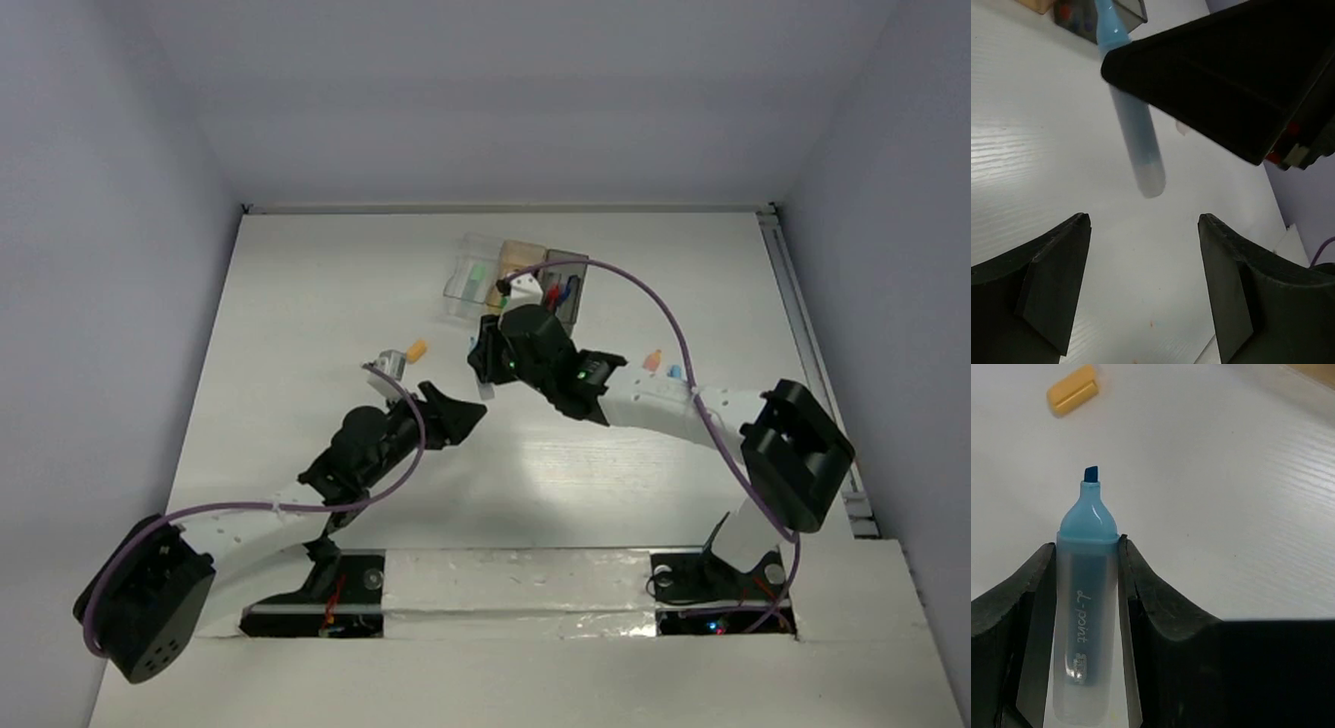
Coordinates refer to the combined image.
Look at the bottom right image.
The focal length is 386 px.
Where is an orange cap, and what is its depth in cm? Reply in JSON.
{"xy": [1073, 388], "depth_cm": 29.5}
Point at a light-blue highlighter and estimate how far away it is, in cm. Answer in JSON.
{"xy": [1084, 605], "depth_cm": 14.0}
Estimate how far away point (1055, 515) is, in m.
0.303
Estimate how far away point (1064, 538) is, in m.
0.138
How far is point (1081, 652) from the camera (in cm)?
14.3
